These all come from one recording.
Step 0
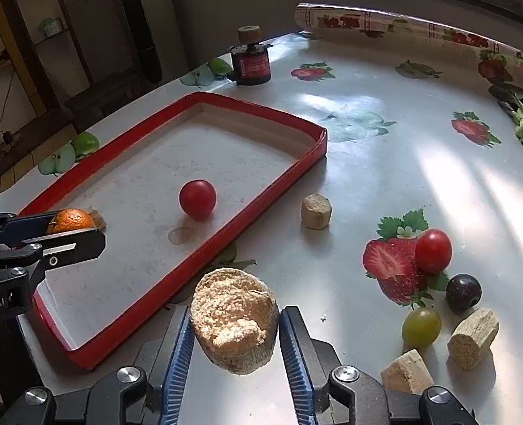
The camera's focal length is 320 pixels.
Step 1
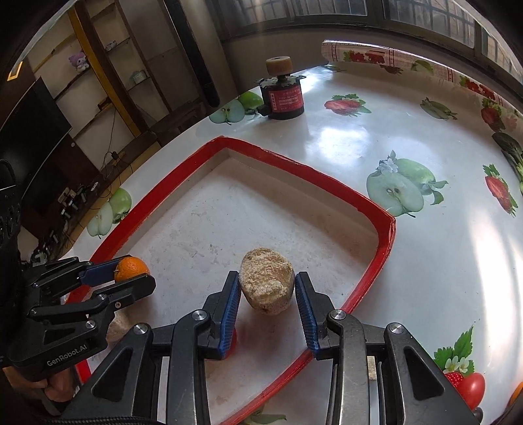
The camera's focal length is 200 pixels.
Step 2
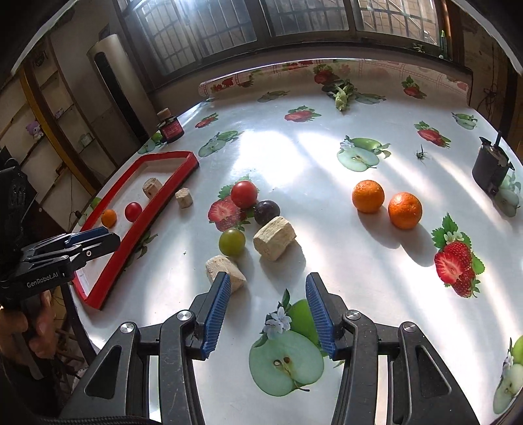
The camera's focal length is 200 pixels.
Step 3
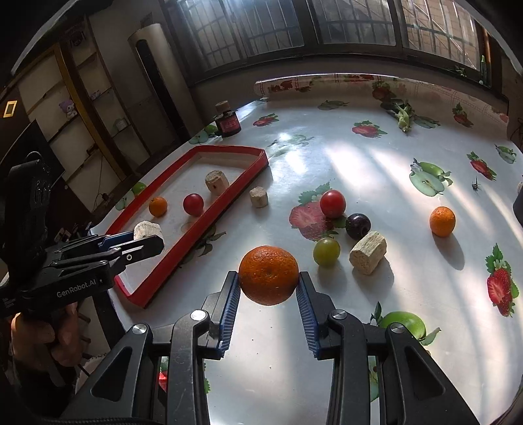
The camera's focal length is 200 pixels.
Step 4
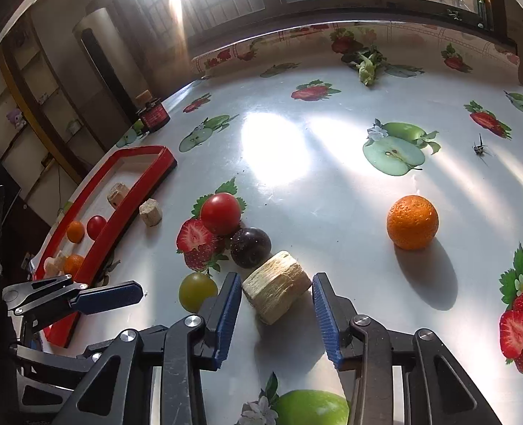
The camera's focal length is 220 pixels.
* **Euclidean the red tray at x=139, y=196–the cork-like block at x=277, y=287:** 20.8 centimeters.
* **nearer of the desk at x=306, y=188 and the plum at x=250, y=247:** The plum.
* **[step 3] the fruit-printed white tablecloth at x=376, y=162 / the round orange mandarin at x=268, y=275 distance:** 26.6 centimeters.
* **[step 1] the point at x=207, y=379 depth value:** 10.9 centimeters.
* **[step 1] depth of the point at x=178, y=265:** 16.5 centimeters.
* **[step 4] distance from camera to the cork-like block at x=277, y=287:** 11.3 centimeters.
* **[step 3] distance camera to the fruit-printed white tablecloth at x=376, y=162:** 27.1 centimeters.
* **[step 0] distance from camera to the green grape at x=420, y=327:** 16.8 centimeters.
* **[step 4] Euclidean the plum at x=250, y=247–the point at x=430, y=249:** 12.0 centimeters.
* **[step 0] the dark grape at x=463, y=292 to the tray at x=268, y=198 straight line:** 16.8 centimeters.
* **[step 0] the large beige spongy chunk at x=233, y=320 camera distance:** 10.6 centimeters.
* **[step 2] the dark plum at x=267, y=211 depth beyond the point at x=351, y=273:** 4.0 centimeters.
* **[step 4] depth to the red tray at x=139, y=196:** 23.9 centimeters.
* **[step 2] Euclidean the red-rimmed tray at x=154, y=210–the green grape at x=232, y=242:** 15.7 centimeters.
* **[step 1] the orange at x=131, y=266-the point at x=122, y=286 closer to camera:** The point at x=122, y=286.
